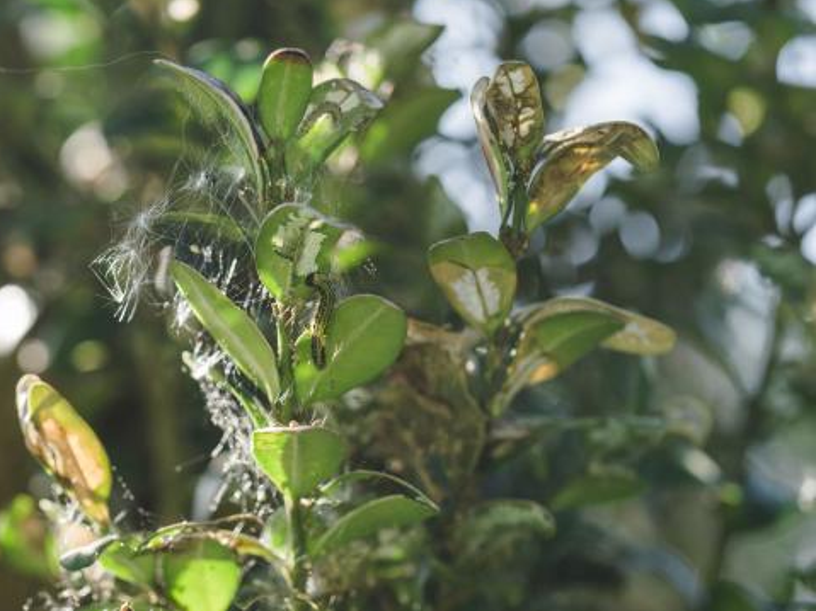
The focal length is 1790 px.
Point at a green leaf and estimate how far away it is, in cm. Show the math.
Location: (622, 339)
Endpoints: (527, 308), (673, 342)
Size in the image = √((673 - 527)² + (342 - 308)²) = 150 px
Physical size ≈ 2.4 cm
Depth = focal length · physical size / size in the image = 1790 · 2.4 / 150 = 28.6 cm
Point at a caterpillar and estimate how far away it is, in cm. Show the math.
Location: (321, 317)
Endpoints: (319, 368), (321, 276)
Size in the image = √((321 - 319)² + (368 - 276)²) = 92 px
Physical size ≈ 1.3 cm
Depth = focal length · physical size / size in the image = 1790 · 1.3 / 92 = 25.3 cm
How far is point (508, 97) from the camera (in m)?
0.252
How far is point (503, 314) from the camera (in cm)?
27.1
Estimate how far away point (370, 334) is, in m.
0.253
